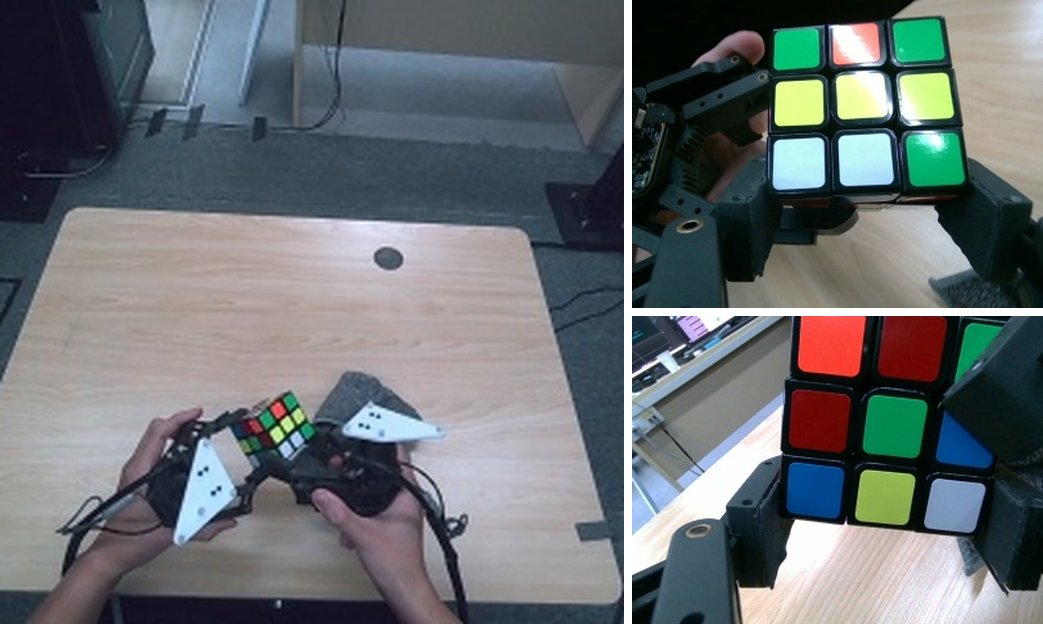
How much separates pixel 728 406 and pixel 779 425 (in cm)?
118.6

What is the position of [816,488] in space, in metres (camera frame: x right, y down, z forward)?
(-0.006, 0.005, 0.085)

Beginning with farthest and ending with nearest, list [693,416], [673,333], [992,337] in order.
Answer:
[673,333]
[693,416]
[992,337]

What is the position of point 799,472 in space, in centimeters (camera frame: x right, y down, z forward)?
(-1.1, 0.1, 8.5)

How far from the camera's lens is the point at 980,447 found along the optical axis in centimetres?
7.9

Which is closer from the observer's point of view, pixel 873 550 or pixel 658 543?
pixel 873 550

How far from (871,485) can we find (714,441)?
159.7cm

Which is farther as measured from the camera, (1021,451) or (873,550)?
(873,550)

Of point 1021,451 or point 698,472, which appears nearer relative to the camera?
point 1021,451

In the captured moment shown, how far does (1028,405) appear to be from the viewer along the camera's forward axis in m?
0.072

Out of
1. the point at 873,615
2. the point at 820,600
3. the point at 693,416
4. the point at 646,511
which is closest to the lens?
the point at 873,615

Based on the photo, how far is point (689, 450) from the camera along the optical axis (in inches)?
57.25

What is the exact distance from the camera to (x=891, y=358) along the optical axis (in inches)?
3.00

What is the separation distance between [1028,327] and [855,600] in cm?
18.0

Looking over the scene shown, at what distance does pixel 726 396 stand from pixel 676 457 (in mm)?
407

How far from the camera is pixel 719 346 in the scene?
1.460m

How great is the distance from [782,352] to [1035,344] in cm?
180.3

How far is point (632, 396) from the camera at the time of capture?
4.257 ft

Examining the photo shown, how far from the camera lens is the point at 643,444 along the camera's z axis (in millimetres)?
1328

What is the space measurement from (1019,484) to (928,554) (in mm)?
126

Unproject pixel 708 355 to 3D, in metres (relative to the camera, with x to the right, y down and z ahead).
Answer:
(-0.640, -0.569, 1.427)

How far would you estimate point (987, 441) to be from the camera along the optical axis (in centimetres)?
8.8

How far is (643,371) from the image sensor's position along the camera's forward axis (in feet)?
4.802
